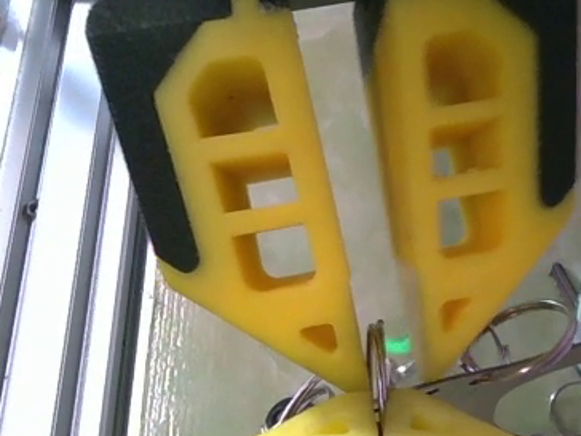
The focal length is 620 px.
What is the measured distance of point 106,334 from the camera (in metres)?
0.266

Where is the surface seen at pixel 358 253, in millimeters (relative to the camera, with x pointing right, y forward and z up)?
(29, 262, -15)

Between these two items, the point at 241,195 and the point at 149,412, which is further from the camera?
the point at 149,412

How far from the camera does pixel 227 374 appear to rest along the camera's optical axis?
0.254m

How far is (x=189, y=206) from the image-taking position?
0.087 metres

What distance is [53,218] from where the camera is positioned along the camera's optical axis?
0.926 ft

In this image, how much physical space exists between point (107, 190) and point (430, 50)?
8.81 inches

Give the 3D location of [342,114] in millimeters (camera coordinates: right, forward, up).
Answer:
(24, 281, 47)

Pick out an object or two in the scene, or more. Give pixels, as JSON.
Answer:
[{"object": "keyring", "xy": [377, 347]}]

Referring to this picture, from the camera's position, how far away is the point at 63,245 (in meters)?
0.278

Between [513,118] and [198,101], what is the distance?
4.3 centimetres

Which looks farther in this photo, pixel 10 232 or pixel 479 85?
pixel 10 232

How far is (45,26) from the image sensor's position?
1.011 feet

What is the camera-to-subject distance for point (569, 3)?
3.04 inches

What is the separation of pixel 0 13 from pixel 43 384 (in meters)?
0.176

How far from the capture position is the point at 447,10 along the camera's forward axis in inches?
3.06

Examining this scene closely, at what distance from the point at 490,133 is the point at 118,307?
0.697 ft
